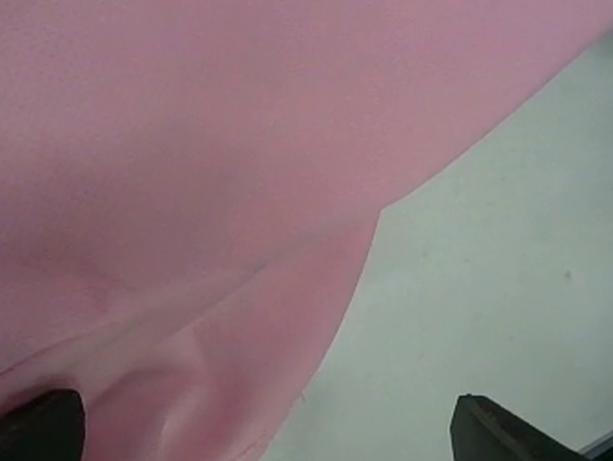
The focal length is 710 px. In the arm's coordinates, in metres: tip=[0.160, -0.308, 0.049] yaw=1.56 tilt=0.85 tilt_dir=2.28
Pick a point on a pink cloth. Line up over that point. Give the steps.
Pink cloth: at (57, 133)
Where the gripper would land: (188, 364)
Offset right in the image ≈ -0.028 m
Offset up in the image ≈ 0.056 m
Image right, in the arm's axes = (cos(yaw), sin(yaw)) = (cos(1.56), sin(1.56)) = (0.011, 1.000)
Image up, in the arm's axes = (-sin(yaw), cos(yaw)) = (-1.000, 0.011)
Move = offset right × image right + offset up × image up = -0.028 × (0.011, 1.000) + 0.056 × (-1.000, 0.011) = (-0.056, -0.027) m
Target = tip + move = (0.160, -0.308) + (-0.056, -0.027) = (0.104, -0.335) m
Length of the move = √((-0.056)² + (-0.027)²) = 0.062 m
Lined up already (within 0.02 m)? 0.062 ≥ 0.02, so no
